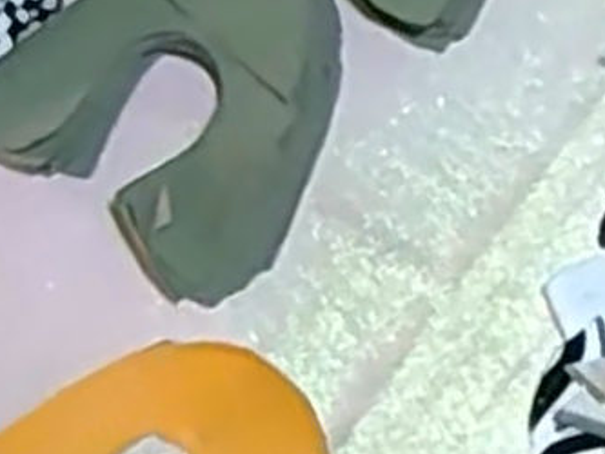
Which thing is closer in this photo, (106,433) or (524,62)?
(106,433)

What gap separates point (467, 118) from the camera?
73.1cm

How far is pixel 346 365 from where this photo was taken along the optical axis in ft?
2.260

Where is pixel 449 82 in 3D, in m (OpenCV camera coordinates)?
(0.076, -0.075, 0.734)

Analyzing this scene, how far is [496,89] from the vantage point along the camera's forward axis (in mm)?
736

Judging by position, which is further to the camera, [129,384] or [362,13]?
[362,13]

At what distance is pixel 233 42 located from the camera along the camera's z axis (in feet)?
2.331

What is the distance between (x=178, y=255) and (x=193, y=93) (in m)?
0.110

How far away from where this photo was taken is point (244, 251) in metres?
0.692

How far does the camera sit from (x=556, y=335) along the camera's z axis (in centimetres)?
69.1

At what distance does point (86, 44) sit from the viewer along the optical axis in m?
0.701

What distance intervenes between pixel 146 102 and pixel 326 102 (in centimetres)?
9.6

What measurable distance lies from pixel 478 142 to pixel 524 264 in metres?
0.068

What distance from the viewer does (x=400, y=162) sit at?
0.723 m

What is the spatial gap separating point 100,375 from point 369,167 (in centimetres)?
17.1

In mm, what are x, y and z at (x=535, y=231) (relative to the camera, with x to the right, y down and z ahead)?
(116, 2, 713)

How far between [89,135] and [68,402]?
0.135 meters

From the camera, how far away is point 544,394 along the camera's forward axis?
26.82 inches

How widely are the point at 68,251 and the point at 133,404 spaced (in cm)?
8.7

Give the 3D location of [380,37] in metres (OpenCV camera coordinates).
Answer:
(0.041, -0.099, 0.735)
